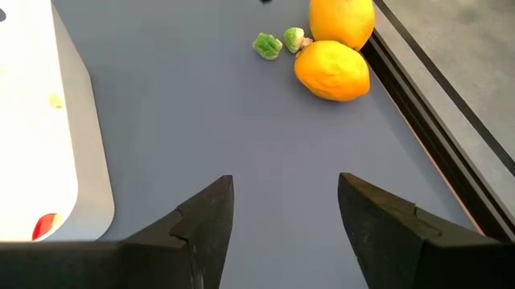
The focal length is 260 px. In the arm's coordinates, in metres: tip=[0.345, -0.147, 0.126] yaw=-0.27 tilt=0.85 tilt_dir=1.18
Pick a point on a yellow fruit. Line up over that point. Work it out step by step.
Yellow fruit: at (331, 67)
Spot straight below the gripper: (250, 233)
Error right in the picture ≈ 0.069 m
Error up in the picture ≈ 0.143 m
Picture right, in the arm's axes = (cos(yaw), sin(yaw)) = (cos(-0.27), sin(-0.27)) = (0.964, -0.267)
Picture up, in the arm's axes = (-sin(yaw), cos(yaw)) = (0.267, 0.964)
Move = error right × picture right + error up × picture up = 0.069 × (0.964, -0.267) + 0.143 × (0.267, 0.964) = (0.105, 0.119) m
New position = tip + move = (0.345, -0.147) + (0.105, 0.119) = (0.450, -0.028) m
Length of the move = √(0.105² + 0.119²) = 0.159 m
Already lined up (within 0.02 m)? 0.159 ≥ 0.02, so no
